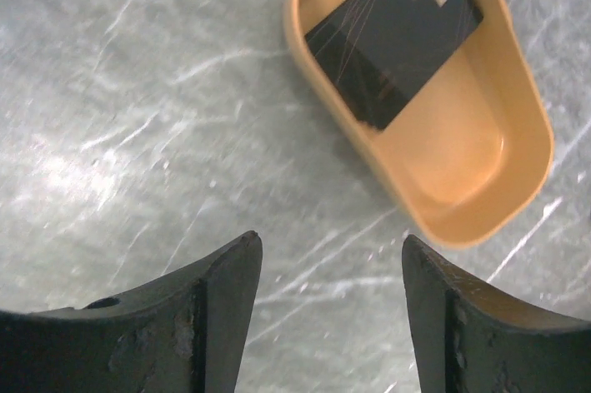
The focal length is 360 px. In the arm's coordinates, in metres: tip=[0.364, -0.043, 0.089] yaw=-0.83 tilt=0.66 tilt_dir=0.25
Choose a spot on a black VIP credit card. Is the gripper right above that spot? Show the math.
Black VIP credit card: pixel (389, 37)
Going straight down, the gripper lands at: (290, 183)
Error right in the image ≈ 0.047 m
Error up in the image ≈ 0.083 m
Image right, in the arm's axes = (cos(yaw), sin(yaw)) = (cos(-0.83), sin(-0.83)) = (0.675, -0.738)
Image up, in the arm's axes = (-sin(yaw), cos(yaw)) = (0.738, 0.675)
Move = error right × image right + error up × image up = 0.047 × (0.675, -0.738) + 0.083 × (0.738, 0.675) = (0.093, 0.021) m
Target = tip + move = (0.364, -0.043) + (0.093, 0.021) = (0.457, -0.022) m
Length of the move = √(0.093² + 0.021²) = 0.095 m
Lined up (within 0.02 m)? 0.095 ≥ 0.02, so no
